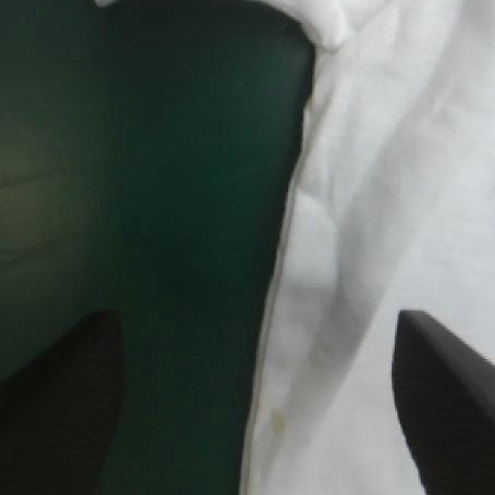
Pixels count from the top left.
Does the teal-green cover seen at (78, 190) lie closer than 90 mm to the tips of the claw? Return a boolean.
true
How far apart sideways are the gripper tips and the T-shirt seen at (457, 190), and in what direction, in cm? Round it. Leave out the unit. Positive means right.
+5
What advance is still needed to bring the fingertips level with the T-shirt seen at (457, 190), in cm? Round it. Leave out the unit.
3
